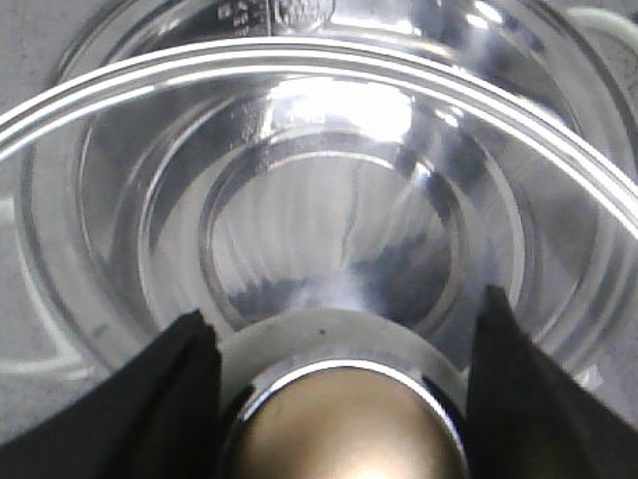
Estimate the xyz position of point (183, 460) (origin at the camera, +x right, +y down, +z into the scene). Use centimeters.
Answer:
(-1.9, 3.2, 10.1)

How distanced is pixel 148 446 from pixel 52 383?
0.30 metres

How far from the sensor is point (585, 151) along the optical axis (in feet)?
0.54

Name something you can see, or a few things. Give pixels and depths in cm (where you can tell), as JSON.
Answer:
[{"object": "lid", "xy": [610, 260], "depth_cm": 25.9}, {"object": "pot", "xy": [331, 122]}]

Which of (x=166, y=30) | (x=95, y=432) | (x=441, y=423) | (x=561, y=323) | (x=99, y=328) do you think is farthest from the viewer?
(x=166, y=30)

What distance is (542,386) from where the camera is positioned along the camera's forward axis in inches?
3.65

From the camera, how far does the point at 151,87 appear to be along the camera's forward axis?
0.16m

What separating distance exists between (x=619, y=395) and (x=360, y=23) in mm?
237

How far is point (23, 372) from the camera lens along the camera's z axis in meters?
0.24

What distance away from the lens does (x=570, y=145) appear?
0.16 meters

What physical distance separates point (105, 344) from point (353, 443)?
154 millimetres

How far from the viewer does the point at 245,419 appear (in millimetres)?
102

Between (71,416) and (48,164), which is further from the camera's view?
(48,164)

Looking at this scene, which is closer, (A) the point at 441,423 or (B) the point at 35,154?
(A) the point at 441,423

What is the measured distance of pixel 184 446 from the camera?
0.10 m

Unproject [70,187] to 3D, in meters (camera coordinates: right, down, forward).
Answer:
(-0.090, -0.019, 0.255)

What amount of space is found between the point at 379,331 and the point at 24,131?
9.3 centimetres

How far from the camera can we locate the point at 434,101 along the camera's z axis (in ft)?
0.56
